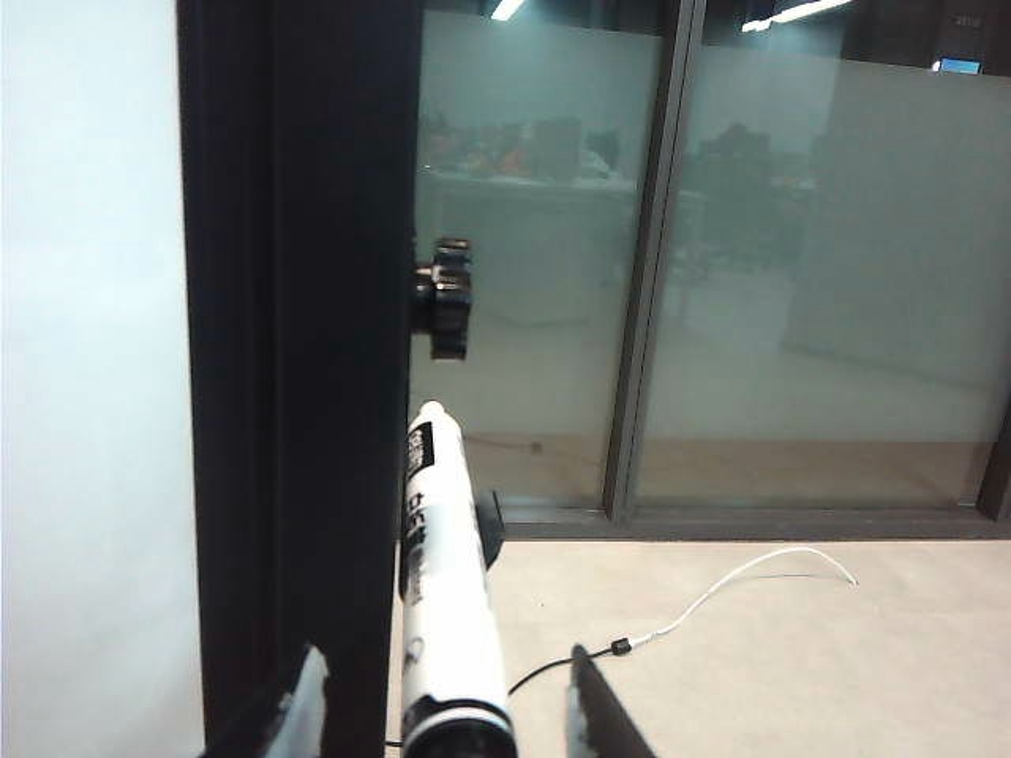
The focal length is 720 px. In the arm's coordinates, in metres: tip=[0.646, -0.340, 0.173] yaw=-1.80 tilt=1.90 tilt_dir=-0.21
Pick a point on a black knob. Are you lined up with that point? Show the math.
Black knob: at (446, 296)
Going straight down, the gripper lands at: (445, 681)
Offset right in the image ≈ -0.007 m
Offset up in the image ≈ 0.037 m
Image right, in the arm's axes = (cos(yaw), sin(yaw)) = (cos(-1.80), sin(-1.80)) = (-0.227, -0.974)
Image up, in the arm's axes = (-sin(yaw), cos(yaw)) = (0.974, -0.227)
Move = offset right × image right + offset up × image up = -0.007 × (-0.227, -0.974) + 0.037 × (0.974, -0.227) = (0.038, -0.002) m
New position = tip + move = (0.646, -0.340) + (0.038, -0.002) = (0.684, -0.342) m
Length of the move = √(0.038² + (-0.002)²) = 0.038 m
Lined up (within 0.02 m)? 0.038 ≥ 0.02, so no
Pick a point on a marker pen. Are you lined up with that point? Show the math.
Marker pen: at (446, 592)
Going straight down, the gripper lands at: (445, 681)
Offset right in the image ≈ -0.003 m
Offset up in the image ≈ 0.021 m
Image right, in the arm's axes = (cos(yaw), sin(yaw)) = (cos(-1.80), sin(-1.80)) = (-0.227, -0.974)
Image up, in the arm's axes = (-sin(yaw), cos(yaw)) = (0.974, -0.227)
Move = offset right × image right + offset up × image up = -0.003 × (-0.227, -0.974) + 0.021 × (0.974, -0.227) = (0.021, -0.002) m
New position = tip + move = (0.646, -0.340) + (0.021, -0.002) = (0.667, -0.342) m
Length of the move = √(0.021² + (-0.002)²) = 0.021 m
Lined up (within 0.02 m)? 0.021 ≥ 0.02, so no
